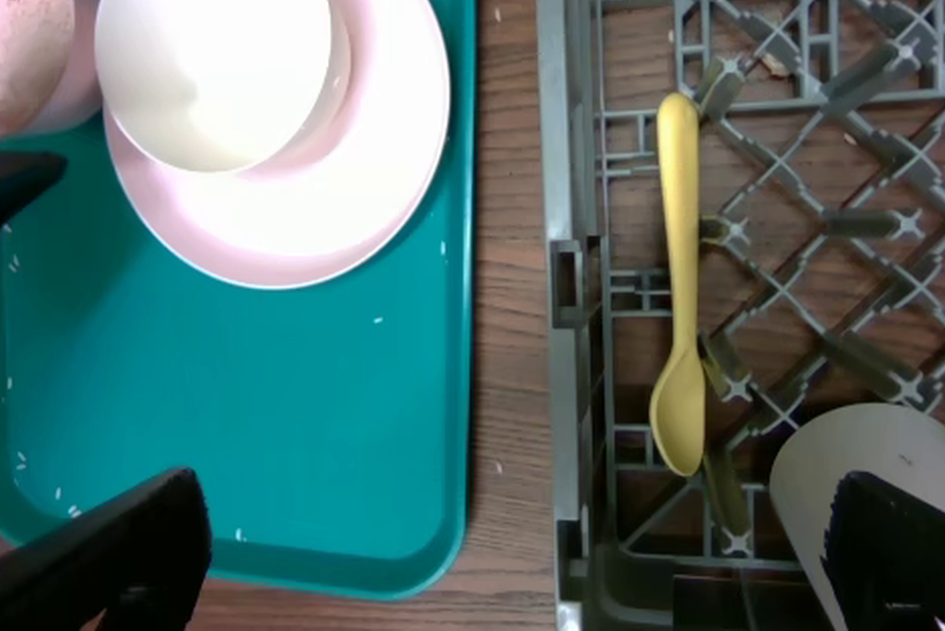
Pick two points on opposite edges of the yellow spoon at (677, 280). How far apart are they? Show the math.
Physical span ≈ 14.6 cm
Edges: (677, 93), (677, 472)
Span in the image = 472 - 93 = 379 px
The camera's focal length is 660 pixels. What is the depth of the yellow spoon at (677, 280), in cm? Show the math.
Depth = focal length × physical span / span in the image = 660 × 14.6 / 379 = 25.4 cm
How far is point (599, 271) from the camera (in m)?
0.300
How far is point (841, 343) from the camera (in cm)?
27.8
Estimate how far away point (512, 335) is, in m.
0.324
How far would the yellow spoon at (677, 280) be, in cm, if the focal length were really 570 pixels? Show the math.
Depth = focal length × physical span / span in the image = 570 × 14.6 / 379 = 22.0 cm
